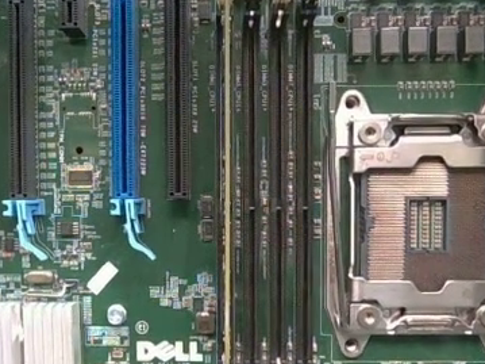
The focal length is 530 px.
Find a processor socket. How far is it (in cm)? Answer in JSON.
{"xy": [427, 188], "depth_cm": 20.5}
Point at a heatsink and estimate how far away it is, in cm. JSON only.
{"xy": [22, 347], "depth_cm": 21.0}
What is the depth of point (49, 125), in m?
0.215
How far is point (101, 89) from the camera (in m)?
0.213
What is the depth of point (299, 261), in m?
0.209
